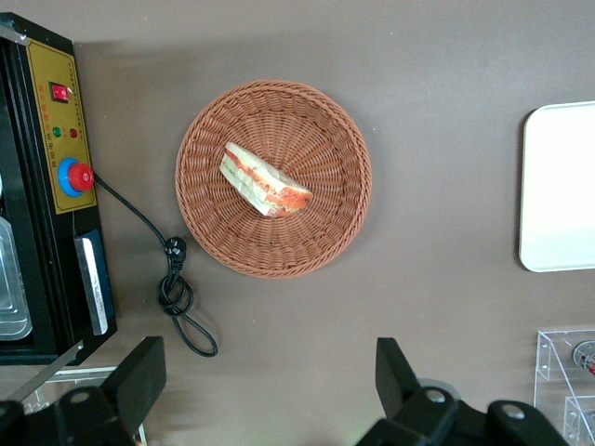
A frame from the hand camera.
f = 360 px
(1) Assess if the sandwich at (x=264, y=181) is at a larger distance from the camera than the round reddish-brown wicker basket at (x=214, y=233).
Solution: No
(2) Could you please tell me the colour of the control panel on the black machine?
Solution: The control panel is yellow.
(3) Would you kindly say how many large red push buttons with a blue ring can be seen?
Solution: Just one.
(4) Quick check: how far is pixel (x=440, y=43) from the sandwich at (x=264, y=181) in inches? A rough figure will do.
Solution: 13in
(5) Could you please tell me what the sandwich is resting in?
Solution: The sandwich is in a round wicker basket.
